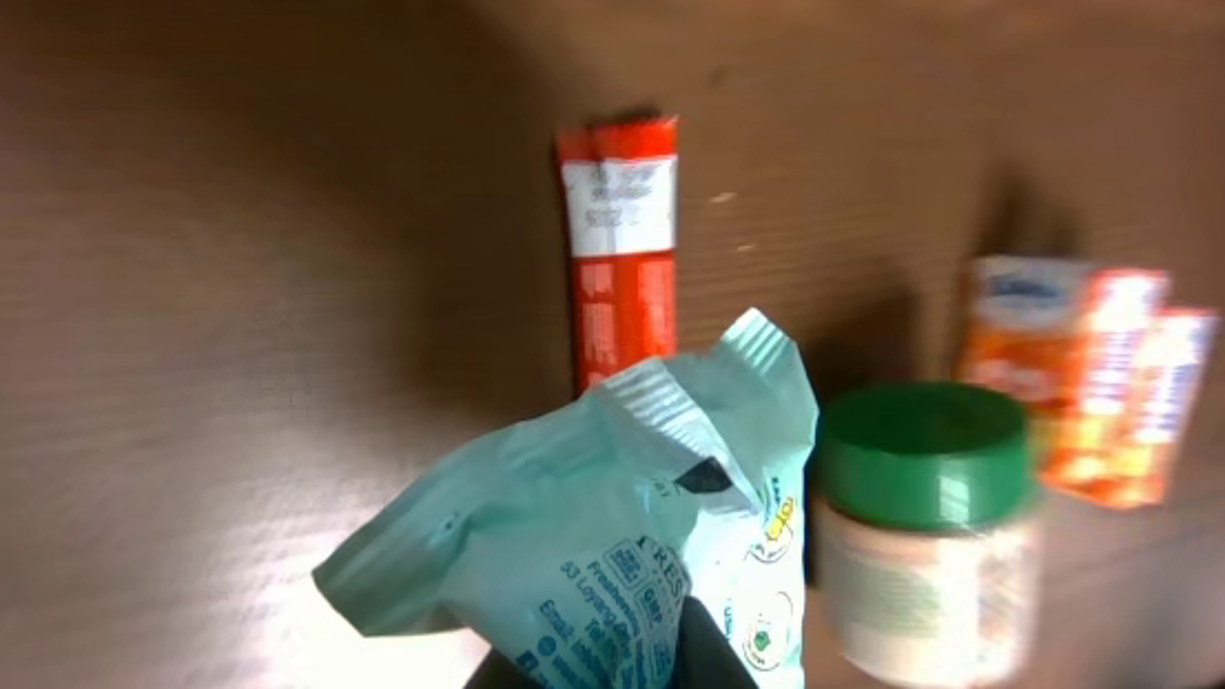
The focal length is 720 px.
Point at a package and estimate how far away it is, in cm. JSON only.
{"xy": [619, 158], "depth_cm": 19.5}
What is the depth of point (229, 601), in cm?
18.3
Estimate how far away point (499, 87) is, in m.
0.183
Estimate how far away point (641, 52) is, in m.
0.198
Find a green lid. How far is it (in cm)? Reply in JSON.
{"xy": [922, 444], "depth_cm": 20.9}
